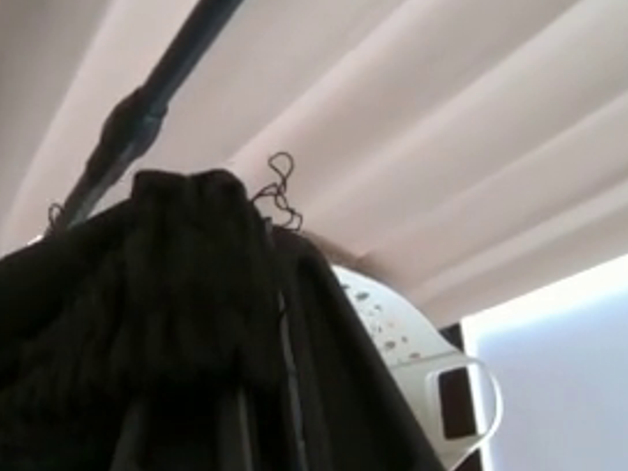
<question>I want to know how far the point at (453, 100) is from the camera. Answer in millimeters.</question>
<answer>901</answer>
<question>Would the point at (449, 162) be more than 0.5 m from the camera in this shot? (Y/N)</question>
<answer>Y</answer>
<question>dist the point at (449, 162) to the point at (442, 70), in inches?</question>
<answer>8.0</answer>
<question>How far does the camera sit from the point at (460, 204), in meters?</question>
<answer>1.134</answer>
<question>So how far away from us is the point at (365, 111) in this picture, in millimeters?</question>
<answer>918</answer>
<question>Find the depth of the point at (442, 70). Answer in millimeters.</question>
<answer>849</answer>
